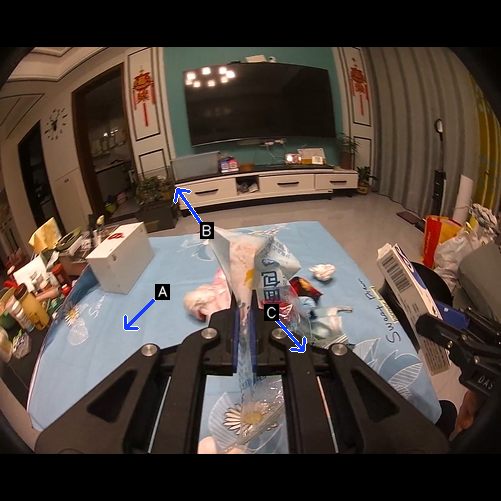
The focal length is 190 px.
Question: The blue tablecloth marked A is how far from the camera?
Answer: approx. 326 mm

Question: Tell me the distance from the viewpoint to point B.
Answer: approx. 1779 mm

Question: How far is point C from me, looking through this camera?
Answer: approx. 64 mm

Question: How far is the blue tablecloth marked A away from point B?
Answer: approx. 1682 mm

